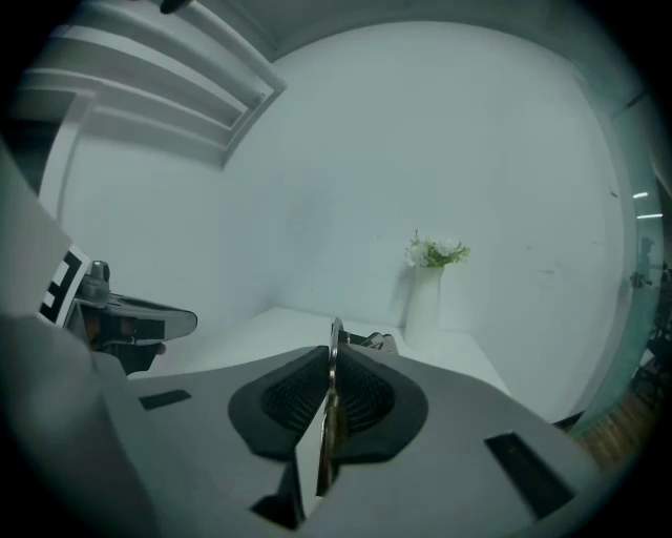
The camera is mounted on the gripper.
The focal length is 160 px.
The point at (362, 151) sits 52 cm from the camera.
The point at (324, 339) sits 47 cm from the camera.
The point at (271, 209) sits 71 cm from the camera.
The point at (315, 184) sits 61 cm from the camera.
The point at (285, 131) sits 66 cm from the camera.
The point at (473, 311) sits 43 cm from the camera.
